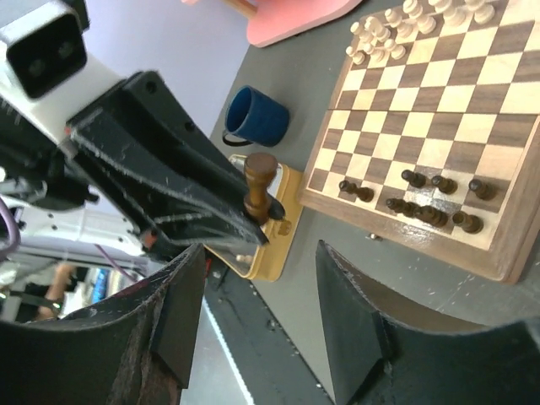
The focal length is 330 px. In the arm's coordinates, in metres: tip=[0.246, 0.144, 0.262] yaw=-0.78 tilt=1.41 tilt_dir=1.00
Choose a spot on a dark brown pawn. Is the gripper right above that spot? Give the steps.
Dark brown pawn: pixel (471, 224)
Spot straight below the gripper: (480, 303)
Offset right in the image ≈ 0.022 m, ignoring height (the point only appears left of the landing spot because of the viewpoint)
Offset up in the image ≈ 0.060 m
Image right, in the arm's axes = (cos(yaw), sin(yaw)) = (cos(-0.78), sin(-0.78)) = (0.711, -0.703)
Image up, in the arm's axes = (-sin(yaw), cos(yaw)) = (0.703, 0.711)
Move = offset right × image right + offset up × image up = 0.022 × (0.711, -0.703) + 0.060 × (0.703, 0.711) = (0.058, 0.027) m
Goal = tip + move = (0.246, 0.144) + (0.058, 0.027) = (0.304, 0.171) m
Distance to move = √(0.058² + 0.027²) = 0.064 m
Lined up (within 0.02 m)? 0.064 ≥ 0.02, so no
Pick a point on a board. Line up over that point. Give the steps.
Board: pixel (449, 110)
Spot straight below the gripper: (480, 303)
Offset right in the image ≈ 0.029 m, ignoring height (the point only appears left of the landing spot because of the viewpoint)
Offset up in the image ≈ 0.186 m
Image right, in the arm's axes = (cos(yaw), sin(yaw)) = (cos(-0.78), sin(-0.78)) = (0.711, -0.703)
Image up, in the arm's axes = (-sin(yaw), cos(yaw)) = (0.703, 0.711)
Move = offset right × image right + offset up × image up = 0.029 × (0.711, -0.703) + 0.186 × (0.703, 0.711) = (0.151, 0.112) m
Goal = tip + move = (0.246, 0.144) + (0.151, 0.112) = (0.397, 0.256) m
Distance to move = √(0.151² + 0.112²) = 0.188 m
Lined up before moving (within 0.02 m)? 0.188 ≥ 0.02, so no
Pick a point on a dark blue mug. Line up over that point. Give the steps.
Dark blue mug: pixel (256, 118)
Spot straight below the gripper: (480, 303)
Offset right in the image ≈ -0.243 m
Offset up in the image ≈ 0.321 m
Image right, in the arm's axes = (cos(yaw), sin(yaw)) = (cos(-0.78), sin(-0.78)) = (0.711, -0.703)
Image up, in the arm's axes = (-sin(yaw), cos(yaw)) = (0.703, 0.711)
Move = offset right × image right + offset up × image up = -0.243 × (0.711, -0.703) + 0.321 × (0.703, 0.711) = (0.053, 0.399) m
Goal = tip + move = (0.246, 0.144) + (0.053, 0.399) = (0.299, 0.543) m
Distance to move = √(0.053² + 0.399²) = 0.403 m
Lined up before moving (within 0.02 m)? 0.403 ≥ 0.02, so no
